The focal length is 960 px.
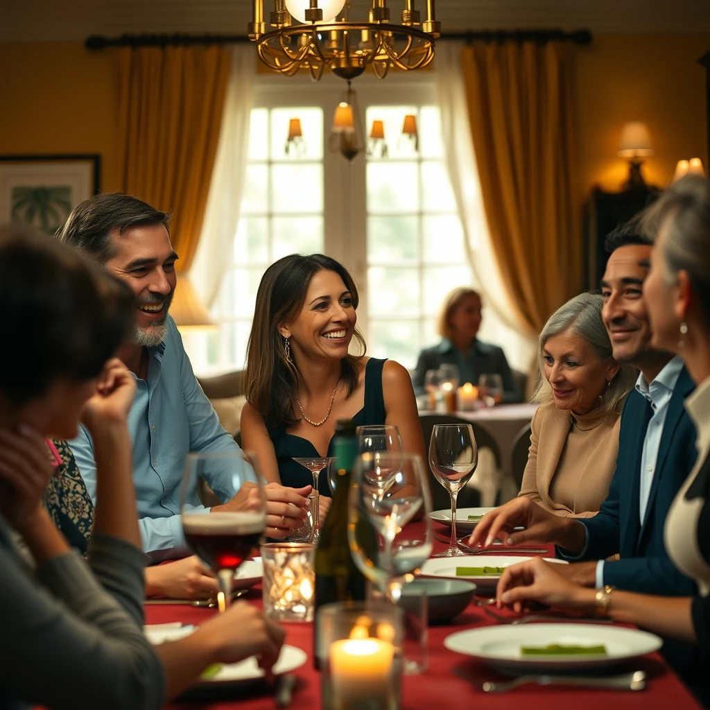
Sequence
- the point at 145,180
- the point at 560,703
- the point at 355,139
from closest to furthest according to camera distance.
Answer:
1. the point at 560,703
2. the point at 355,139
3. the point at 145,180

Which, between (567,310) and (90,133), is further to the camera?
(90,133)

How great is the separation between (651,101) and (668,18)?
0.57m

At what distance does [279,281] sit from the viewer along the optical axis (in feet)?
9.66

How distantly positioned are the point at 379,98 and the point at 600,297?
4638 millimetres

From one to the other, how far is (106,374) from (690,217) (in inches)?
33.8

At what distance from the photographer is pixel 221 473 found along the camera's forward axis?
4.10ft

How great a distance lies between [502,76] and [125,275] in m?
4.99

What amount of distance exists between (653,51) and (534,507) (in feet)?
19.4

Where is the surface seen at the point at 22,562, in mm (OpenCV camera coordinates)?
(-344, 215, 995)

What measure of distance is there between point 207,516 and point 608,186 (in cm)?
627

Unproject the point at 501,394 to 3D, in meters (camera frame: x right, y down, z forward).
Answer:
(0.91, 0.24, 5.94)

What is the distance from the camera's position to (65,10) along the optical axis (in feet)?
22.1

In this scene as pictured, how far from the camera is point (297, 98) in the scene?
22.8 feet

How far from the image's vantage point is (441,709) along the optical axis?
103 centimetres

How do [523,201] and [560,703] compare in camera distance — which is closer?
[560,703]

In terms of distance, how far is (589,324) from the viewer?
260 centimetres

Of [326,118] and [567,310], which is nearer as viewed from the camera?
[567,310]

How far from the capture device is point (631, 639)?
1.20 meters

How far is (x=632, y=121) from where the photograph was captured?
6.88 meters

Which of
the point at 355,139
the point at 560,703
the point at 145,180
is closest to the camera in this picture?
the point at 560,703

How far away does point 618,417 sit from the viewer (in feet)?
8.53

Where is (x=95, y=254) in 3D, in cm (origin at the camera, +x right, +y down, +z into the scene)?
(-65, -25, 242)
